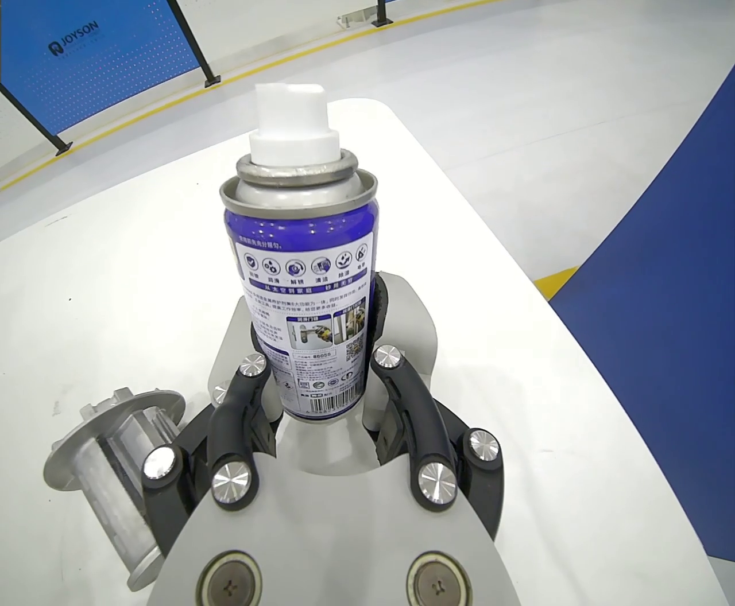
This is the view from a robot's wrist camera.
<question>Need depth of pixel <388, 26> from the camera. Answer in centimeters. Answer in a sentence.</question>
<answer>The distance between the lens and pixel <388, 26> is 195 centimeters.</answer>
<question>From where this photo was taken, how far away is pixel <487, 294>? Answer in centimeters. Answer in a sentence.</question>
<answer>From where the picture was taken, pixel <487, 294> is about 15 centimeters away.</answer>
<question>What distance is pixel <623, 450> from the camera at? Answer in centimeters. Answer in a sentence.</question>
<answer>The distance between the lens and pixel <623, 450> is 10 centimeters.</answer>
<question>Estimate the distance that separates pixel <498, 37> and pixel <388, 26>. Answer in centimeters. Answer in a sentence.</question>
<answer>The distance separating pixel <498, 37> and pixel <388, 26> is roughly 83 centimeters.</answer>
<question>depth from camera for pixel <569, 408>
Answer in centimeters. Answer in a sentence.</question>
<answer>As far as I can tell, pixel <569, 408> is 11 centimeters from the camera.</answer>
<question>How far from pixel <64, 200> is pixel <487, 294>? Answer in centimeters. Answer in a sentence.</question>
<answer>From pixel <487, 294> to pixel <64, 200> it is 246 centimeters.</answer>
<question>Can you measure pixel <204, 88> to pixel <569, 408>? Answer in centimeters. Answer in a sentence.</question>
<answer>A string stretched from pixel <204, 88> to pixel <569, 408> would measure 273 centimeters.</answer>
